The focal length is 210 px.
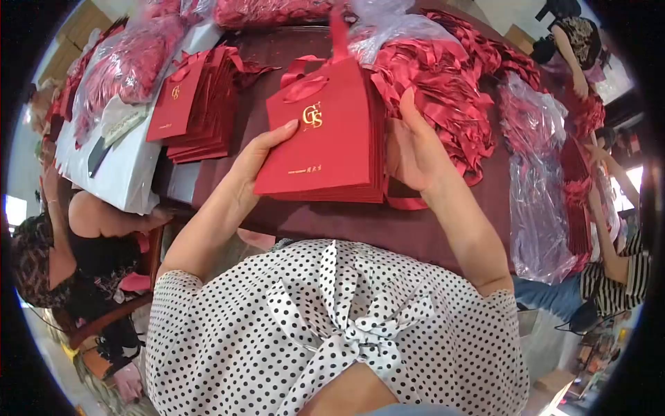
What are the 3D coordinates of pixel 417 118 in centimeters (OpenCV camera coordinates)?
(8.7, -9.1, 19.2)

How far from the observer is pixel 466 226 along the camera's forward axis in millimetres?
218

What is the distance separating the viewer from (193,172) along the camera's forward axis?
0.34 m

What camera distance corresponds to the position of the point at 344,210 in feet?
1.11

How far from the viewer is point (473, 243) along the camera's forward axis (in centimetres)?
22.1

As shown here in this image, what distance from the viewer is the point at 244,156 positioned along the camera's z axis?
0.768 ft

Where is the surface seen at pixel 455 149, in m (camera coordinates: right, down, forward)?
(0.230, -0.106, 0.337)

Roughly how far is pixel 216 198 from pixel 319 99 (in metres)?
0.18

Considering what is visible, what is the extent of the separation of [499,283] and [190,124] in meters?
0.55

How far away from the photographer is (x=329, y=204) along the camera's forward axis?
13.39 inches

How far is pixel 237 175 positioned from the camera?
0.794ft

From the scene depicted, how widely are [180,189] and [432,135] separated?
1.394 ft

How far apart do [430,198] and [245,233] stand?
89.9cm

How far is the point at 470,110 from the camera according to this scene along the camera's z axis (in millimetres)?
297

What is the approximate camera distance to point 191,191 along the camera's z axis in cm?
33.5

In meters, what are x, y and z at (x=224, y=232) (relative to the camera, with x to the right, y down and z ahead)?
(-0.150, 0.036, 0.267)

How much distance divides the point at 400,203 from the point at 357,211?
80mm
